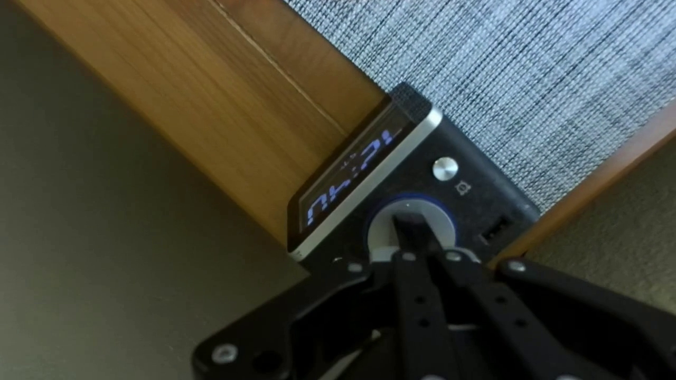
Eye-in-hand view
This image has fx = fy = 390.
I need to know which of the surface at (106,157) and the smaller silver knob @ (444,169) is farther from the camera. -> surface at (106,157)
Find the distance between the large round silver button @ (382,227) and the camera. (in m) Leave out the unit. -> 0.172
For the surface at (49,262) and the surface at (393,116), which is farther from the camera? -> surface at (49,262)
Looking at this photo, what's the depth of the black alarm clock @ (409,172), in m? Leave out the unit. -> 0.167
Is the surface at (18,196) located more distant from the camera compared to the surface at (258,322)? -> Yes
